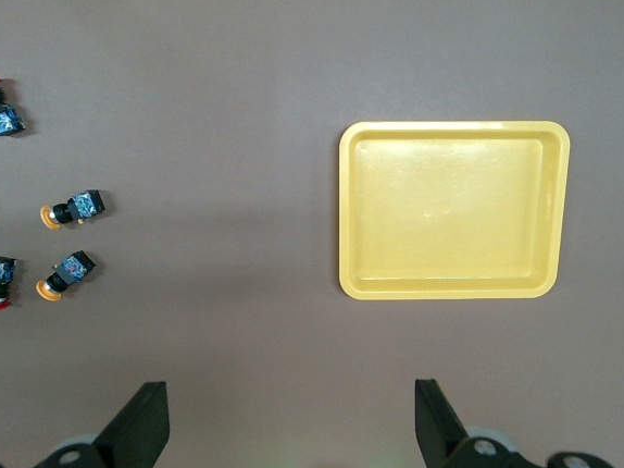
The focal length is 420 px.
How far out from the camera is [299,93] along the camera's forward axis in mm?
613

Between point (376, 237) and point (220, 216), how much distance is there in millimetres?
244

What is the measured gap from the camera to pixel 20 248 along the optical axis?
66.3 cm

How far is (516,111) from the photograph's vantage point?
61.4 centimetres

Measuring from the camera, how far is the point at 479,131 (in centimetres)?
60.7

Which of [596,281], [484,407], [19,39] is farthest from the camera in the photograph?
[484,407]

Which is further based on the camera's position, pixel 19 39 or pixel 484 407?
pixel 484 407

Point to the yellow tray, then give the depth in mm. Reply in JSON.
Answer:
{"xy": [345, 212], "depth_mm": 619}

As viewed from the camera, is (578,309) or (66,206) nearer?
(66,206)

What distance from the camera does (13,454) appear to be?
2.397 ft

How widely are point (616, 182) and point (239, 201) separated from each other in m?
0.580

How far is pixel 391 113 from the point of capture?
24.30 inches

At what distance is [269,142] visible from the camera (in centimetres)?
62.7

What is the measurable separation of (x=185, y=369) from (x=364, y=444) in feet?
1.089

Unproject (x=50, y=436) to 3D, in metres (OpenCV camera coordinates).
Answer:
(-0.449, 0.348, 0.723)

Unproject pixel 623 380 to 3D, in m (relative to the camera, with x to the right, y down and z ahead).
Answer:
(0.526, 0.247, 0.693)

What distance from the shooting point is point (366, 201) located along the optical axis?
0.643 meters

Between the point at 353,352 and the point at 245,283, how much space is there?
0.210m
